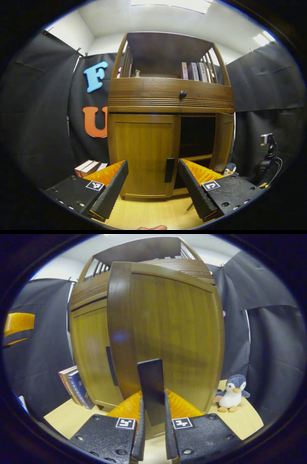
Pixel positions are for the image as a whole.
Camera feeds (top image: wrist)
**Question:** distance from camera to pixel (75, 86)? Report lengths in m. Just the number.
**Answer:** 0.676

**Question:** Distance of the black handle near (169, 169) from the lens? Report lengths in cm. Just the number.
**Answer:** 34.1

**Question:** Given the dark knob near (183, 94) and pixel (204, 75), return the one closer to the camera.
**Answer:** dark knob near (183, 94)

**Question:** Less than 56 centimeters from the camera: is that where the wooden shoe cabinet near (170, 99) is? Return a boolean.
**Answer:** True

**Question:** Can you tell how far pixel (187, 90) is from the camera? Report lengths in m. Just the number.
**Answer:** 0.349

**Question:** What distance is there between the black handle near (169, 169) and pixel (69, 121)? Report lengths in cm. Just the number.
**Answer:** 85.2

